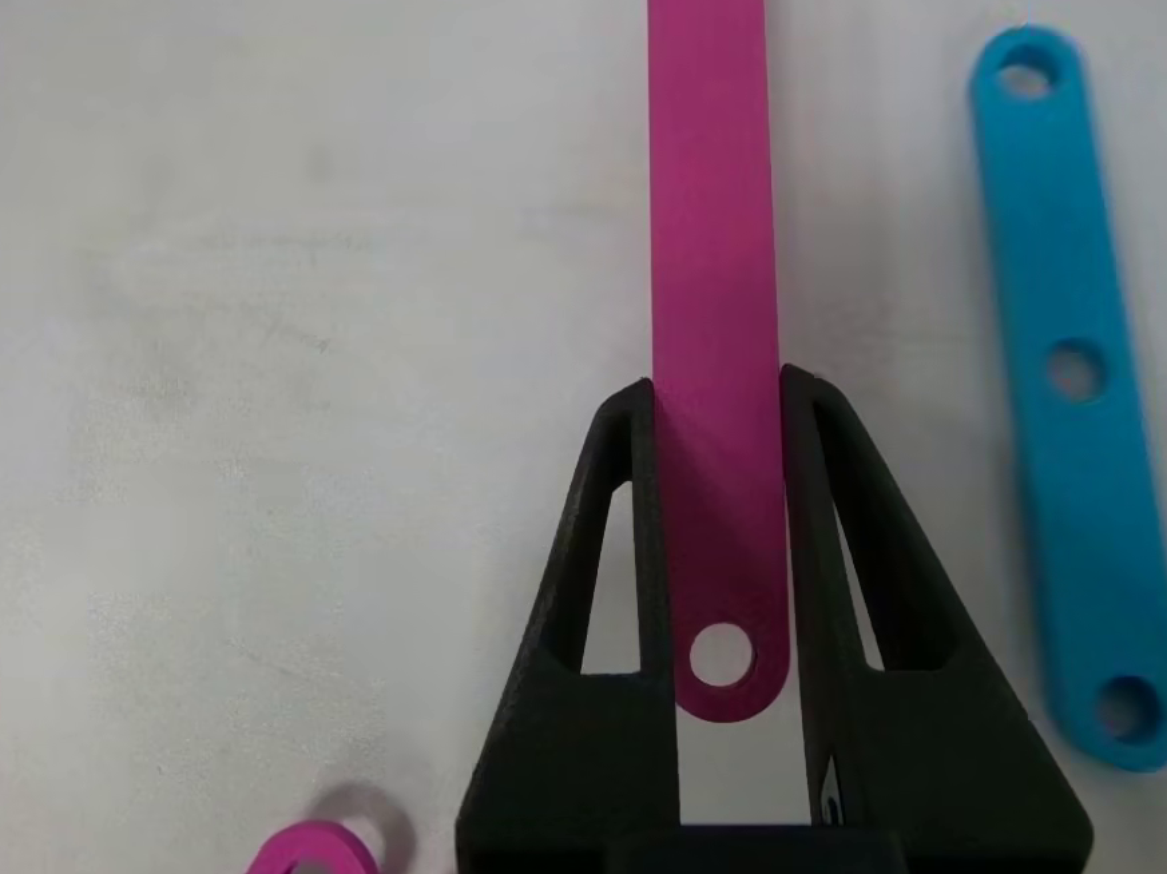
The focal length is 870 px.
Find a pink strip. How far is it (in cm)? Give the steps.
Location: (711, 173)
Endpoints: (653, 337), (776, 332)
Apparent span = √((776 − 653)² + (337 − 332)²) = 123 px
Physical span ≈ 1.8 cm
Depth = focal length × physical span ÷ apparent span = 870 × 1.8 ÷ 123 = 12.7 cm
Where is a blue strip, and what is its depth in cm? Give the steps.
Location: (1098, 547)
Endpoints: (1019, 29), (1130, 769)
Apparent span = √((1130 − 1019)² + (769 − 29)²) = 748 px
Physical span ≈ 11.5 cm
Depth = focal length × physical span ÷ apparent span = 870 × 11.5 ÷ 748 = 13.4 cm
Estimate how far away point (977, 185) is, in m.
0.15
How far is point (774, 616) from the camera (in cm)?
11.9
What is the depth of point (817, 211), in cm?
15.3
